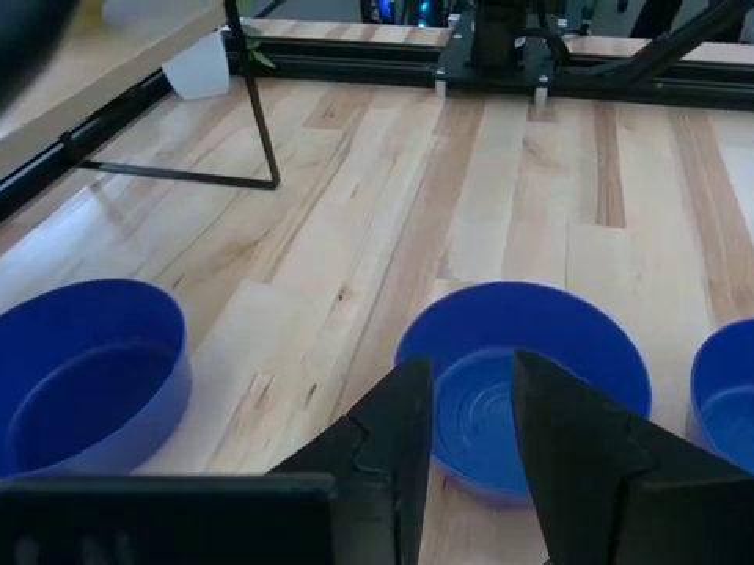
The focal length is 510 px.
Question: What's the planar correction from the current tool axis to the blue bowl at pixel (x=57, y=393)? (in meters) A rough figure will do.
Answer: 0.23 m to the left; 0.10 m down

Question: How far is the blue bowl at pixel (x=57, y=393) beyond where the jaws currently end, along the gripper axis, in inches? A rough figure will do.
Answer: 6 in

